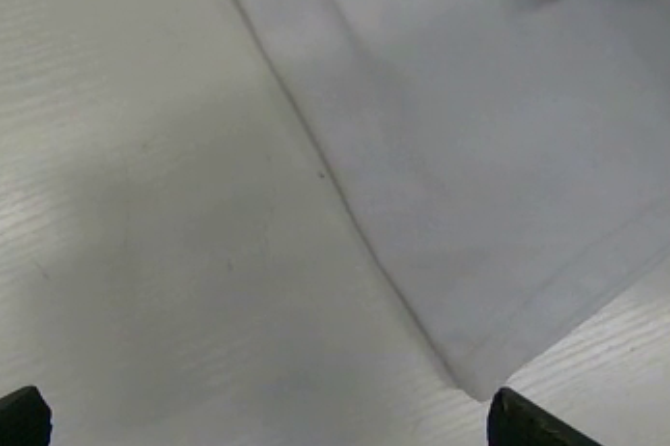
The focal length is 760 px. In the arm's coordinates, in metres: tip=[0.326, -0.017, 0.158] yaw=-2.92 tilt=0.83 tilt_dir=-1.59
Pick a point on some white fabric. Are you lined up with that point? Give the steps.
White fabric: pixel (531, 118)
Spot straight below the gripper: (183, 325)
Error right in the image ≈ 0.145 m
Error up in the image ≈ 0.085 m
Image right, in the arm's axes = (cos(yaw), sin(yaw)) = (cos(-2.92), sin(-2.92)) = (-0.976, -0.220)
Image up, in the arm's axes = (-sin(yaw), cos(yaw)) = (0.220, -0.976)
Move = error right · image right + error up · image up = 0.145 · (-0.976, -0.220) + 0.085 · (0.220, -0.976) = (-0.123, -0.115) m
Goal = tip + move = (0.326, -0.017) + (-0.123, -0.115) = (0.203, -0.132) m
Length of the move = √((-0.123)² + (-0.115)²) = 0.168 m
Lined up (within 0.02 m)? 0.168 ≥ 0.02, so no
